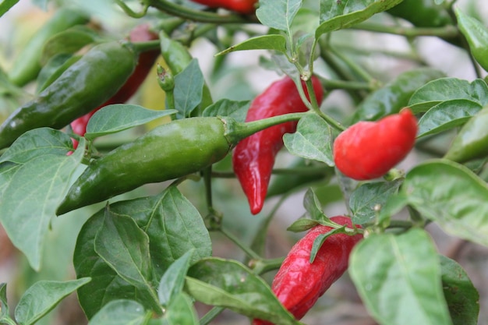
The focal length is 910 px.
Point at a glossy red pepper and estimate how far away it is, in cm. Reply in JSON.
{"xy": [268, 139], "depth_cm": 44.5}
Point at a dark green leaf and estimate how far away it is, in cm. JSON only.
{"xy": [121, 118], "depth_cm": 37.4}
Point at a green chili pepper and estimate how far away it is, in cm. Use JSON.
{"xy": [161, 157], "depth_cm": 38.6}
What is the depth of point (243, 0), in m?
0.478
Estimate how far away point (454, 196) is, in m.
0.320
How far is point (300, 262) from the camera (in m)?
0.375
